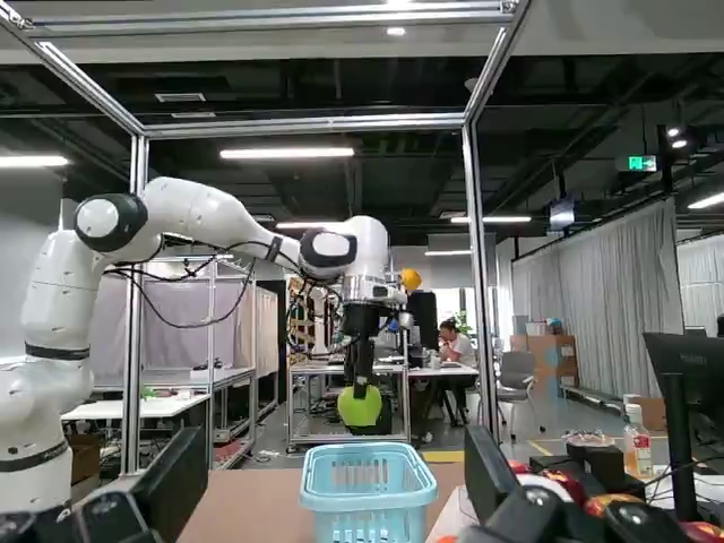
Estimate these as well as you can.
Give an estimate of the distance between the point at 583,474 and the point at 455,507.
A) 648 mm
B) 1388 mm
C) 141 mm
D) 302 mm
A) 648 mm
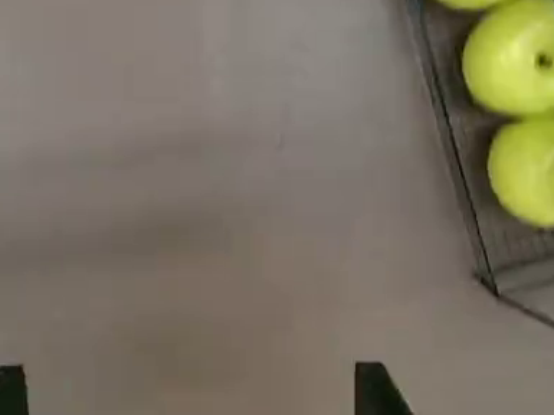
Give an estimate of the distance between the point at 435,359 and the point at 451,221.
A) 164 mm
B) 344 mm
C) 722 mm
A) 164 mm
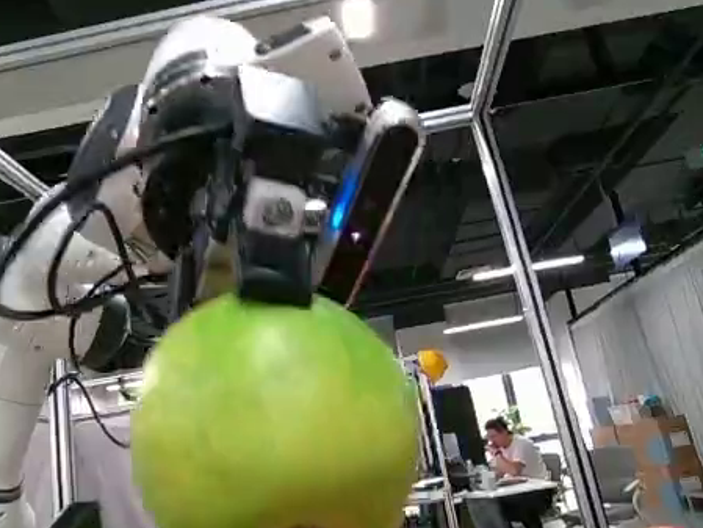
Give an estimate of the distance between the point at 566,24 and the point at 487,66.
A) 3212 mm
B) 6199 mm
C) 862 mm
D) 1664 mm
D) 1664 mm
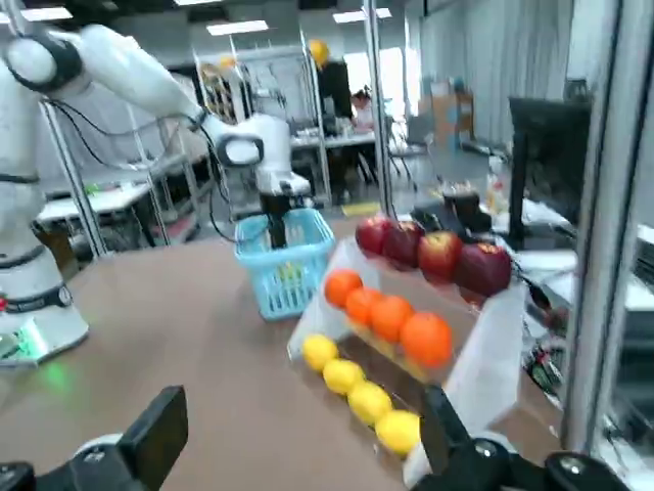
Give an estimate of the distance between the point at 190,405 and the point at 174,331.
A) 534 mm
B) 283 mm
B) 283 mm
